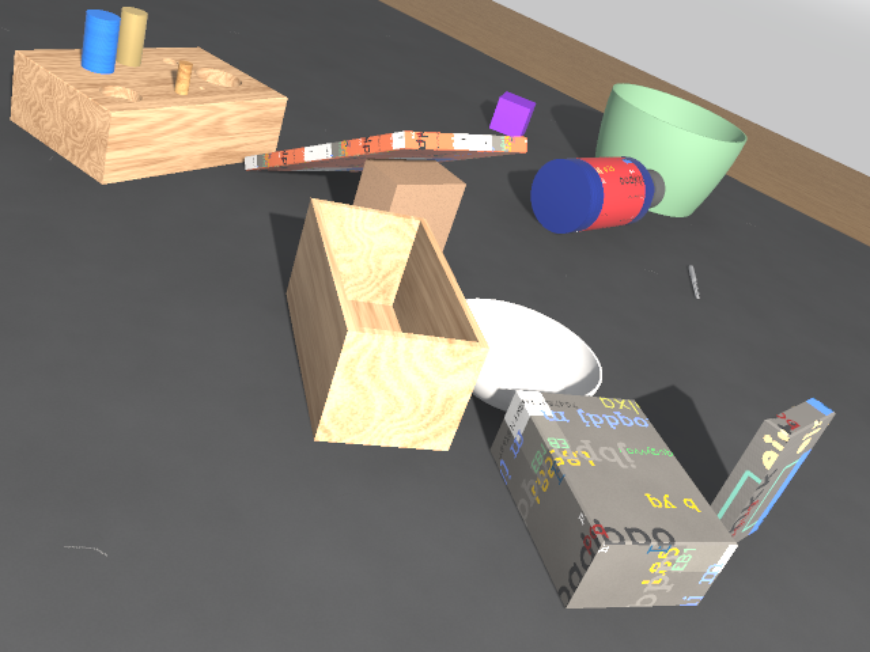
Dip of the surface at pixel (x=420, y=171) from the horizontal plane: 0 deg
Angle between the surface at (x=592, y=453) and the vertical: 90 deg
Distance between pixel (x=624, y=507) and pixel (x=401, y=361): 9.6 centimeters
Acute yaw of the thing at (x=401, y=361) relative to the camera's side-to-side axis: 76 deg
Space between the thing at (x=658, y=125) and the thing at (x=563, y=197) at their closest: 1.6 centimeters
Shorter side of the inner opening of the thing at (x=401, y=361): 5.0 centimeters
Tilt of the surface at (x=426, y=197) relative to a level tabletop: 90 deg
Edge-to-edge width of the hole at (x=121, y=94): 2.2 centimeters
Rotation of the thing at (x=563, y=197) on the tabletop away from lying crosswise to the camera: 43 deg
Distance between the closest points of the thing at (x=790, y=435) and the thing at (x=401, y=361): 10.4 centimeters
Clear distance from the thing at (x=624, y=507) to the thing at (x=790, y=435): 1.4 centimeters
